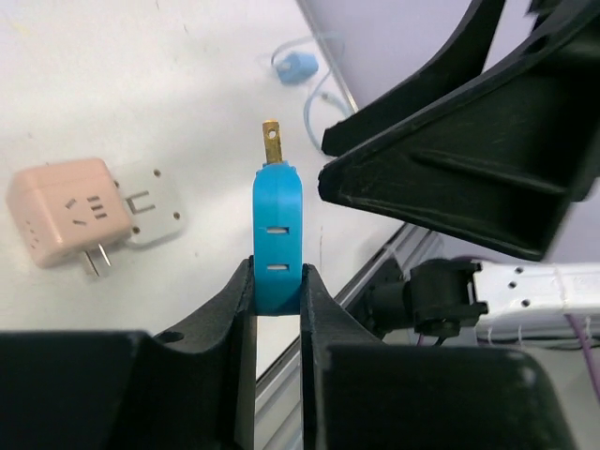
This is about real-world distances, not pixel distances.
What's the as-the-crow-flies distance from point (154, 285) to point (112, 75)?
Answer: 203 mm
How far from the camera would you say point (347, 242) is?
Answer: 527 mm
In this picture, how far from the camera is point (112, 75)?
Answer: 345 mm
If you measured straight from point (382, 314) to point (229, 238) with a ruler, what would you get?
Answer: 228 mm
How much farther from the viewer is point (382, 314) than point (379, 408)?
Answer: 448 mm
Let me know how far beyond point (517, 157) point (154, 285) sits along the viewing direction.
Answer: 198 mm
Give me the depth of point (229, 238).
Answer: 387 mm
need distance point (517, 157) to point (379, 408)
Answer: 117 mm
